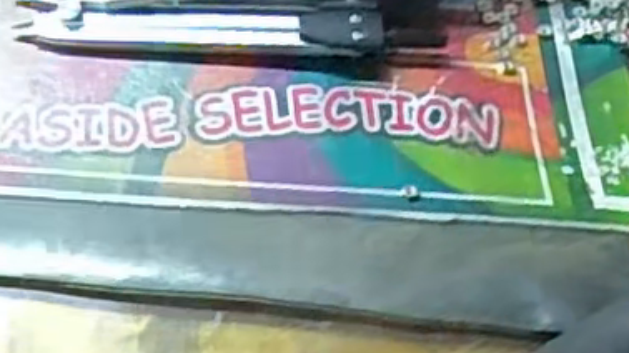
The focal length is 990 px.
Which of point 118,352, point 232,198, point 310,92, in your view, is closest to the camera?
point 118,352

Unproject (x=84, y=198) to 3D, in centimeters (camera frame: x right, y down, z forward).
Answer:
(-5.6, 0.5, 23.6)

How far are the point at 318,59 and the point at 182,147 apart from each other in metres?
0.047

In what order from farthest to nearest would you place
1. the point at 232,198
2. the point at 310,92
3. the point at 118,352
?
the point at 310,92, the point at 232,198, the point at 118,352

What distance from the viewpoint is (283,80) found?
267mm

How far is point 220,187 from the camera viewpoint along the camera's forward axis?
24.3 centimetres

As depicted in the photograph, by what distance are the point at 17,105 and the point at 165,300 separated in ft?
0.223

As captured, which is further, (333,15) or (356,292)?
(333,15)

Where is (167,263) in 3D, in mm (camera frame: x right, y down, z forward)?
(-34, 20, 229)

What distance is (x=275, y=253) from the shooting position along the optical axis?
0.769 feet

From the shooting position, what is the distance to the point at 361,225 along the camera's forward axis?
0.783ft

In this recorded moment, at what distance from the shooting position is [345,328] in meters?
0.228

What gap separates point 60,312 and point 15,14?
0.092 meters

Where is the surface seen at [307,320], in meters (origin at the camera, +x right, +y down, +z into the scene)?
(-0.002, 0.033, 0.229)

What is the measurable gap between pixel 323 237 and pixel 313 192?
13mm

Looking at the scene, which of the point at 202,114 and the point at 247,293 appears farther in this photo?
the point at 202,114

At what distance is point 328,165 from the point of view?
25.1 centimetres

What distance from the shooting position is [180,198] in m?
0.240

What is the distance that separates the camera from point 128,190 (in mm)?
240

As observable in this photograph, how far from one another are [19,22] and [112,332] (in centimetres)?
9.5

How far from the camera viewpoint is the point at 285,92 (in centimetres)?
26.4

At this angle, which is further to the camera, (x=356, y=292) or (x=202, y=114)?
(x=202, y=114)

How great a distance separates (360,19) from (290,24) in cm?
1.9
